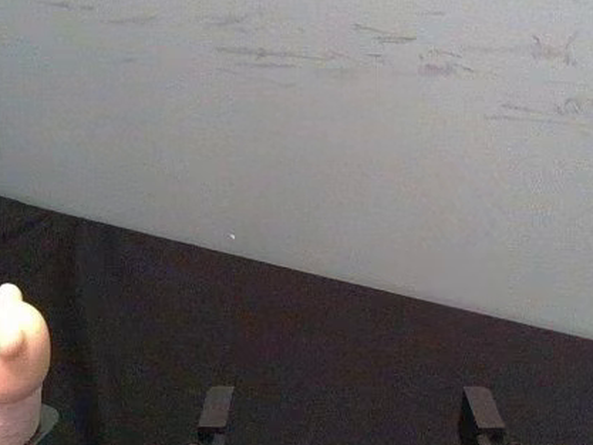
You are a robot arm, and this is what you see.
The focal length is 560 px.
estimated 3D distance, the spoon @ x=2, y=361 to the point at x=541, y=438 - 27.1 centimeters
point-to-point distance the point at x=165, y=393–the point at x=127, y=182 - 20.9 centimeters
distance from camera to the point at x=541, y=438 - 29.1 centimeters
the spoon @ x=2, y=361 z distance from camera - 12.3 centimeters
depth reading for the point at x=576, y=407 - 31.0 centimeters
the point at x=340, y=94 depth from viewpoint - 36.9 centimeters
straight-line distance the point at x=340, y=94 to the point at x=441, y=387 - 19.5 centimeters
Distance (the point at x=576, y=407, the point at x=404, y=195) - 16.8 centimeters
